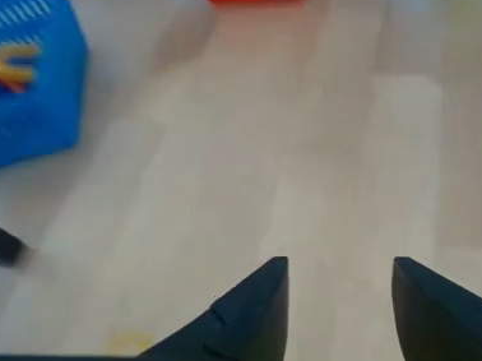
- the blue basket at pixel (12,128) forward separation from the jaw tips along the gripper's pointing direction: 7 in
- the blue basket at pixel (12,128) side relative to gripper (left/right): left
